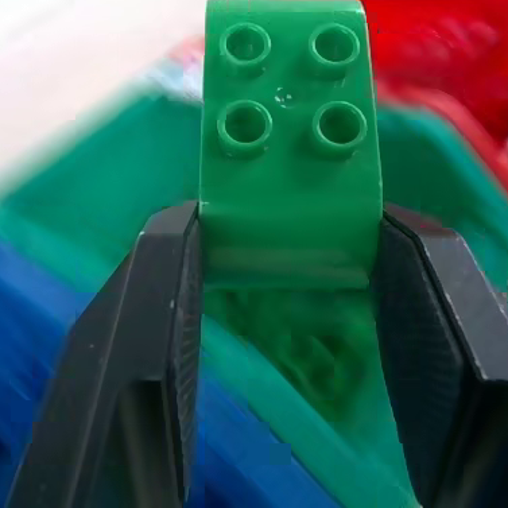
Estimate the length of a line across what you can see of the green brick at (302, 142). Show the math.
Real size ~ 3.0 cm
Edge pixels: (201, 142), (376, 142)
Size in the image = 376 - 201 = 175 px
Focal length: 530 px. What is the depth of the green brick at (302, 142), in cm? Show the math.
Depth = focal length * real size / size in the image = 530 * 3.0 / 175 = 9.1 cm
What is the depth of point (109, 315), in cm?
6.5
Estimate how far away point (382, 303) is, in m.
0.086
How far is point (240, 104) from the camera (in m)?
0.092
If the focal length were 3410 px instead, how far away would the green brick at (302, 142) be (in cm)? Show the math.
Depth = focal length * real size / size in the image = 3410 * 3.0 / 175 = 58.5 cm
